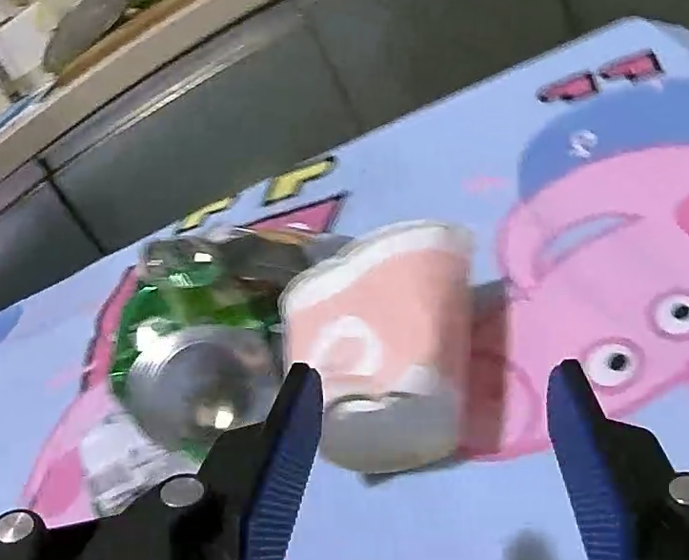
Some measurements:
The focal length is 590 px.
point-to-point distance the spot at pixel (29, 23)–the spot at pixel (304, 499) (meters): 1.151
the spot at pixel (454, 454) distance from lens (meters): 0.204
the spot at pixel (305, 306) z distance from camera (meters): 0.245
closer to camera (the spot at pixel (29, 23) vs the spot at pixel (405, 243)): spot at pixel (405, 243)
the spot at pixel (364, 198) depth from viewpoint (meters): 0.352
the spot at pixel (39, 122) depth (from camera) (meters): 0.628
